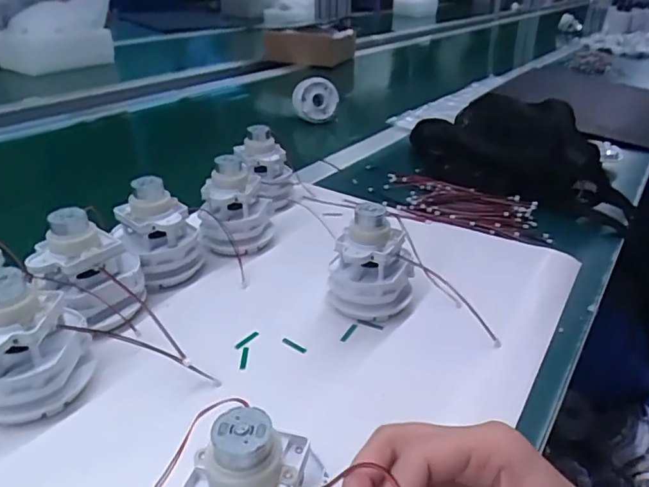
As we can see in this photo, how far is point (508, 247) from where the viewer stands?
513mm

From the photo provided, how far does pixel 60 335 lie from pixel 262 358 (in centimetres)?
12.6

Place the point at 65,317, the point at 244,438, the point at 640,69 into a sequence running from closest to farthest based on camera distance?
the point at 244,438, the point at 65,317, the point at 640,69

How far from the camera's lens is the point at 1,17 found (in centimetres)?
134.3

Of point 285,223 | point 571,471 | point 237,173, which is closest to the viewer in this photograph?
point 237,173

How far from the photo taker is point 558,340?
38.7cm

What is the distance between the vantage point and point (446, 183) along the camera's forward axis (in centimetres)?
60.9

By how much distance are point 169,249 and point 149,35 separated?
1713 mm

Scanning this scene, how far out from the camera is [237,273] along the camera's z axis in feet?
1.47

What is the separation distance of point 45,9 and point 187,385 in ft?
3.62

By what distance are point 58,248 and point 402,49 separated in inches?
63.56

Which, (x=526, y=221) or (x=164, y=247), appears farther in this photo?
(x=526, y=221)

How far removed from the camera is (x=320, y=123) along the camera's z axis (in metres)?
0.85

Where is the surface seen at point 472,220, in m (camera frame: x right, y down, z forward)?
(0.159, -0.025, 0.542)

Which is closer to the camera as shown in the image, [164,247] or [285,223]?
[164,247]

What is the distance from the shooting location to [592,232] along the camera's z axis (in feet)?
1.81

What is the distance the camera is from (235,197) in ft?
1.51

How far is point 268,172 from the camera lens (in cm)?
55.6

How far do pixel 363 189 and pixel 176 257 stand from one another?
25.6 centimetres

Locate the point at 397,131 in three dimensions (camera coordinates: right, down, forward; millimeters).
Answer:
(120, -183, 832)

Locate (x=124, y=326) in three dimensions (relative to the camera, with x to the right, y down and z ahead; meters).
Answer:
(-0.138, 0.057, 0.370)

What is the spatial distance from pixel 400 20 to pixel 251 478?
7.870ft

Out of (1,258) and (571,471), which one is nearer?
(1,258)
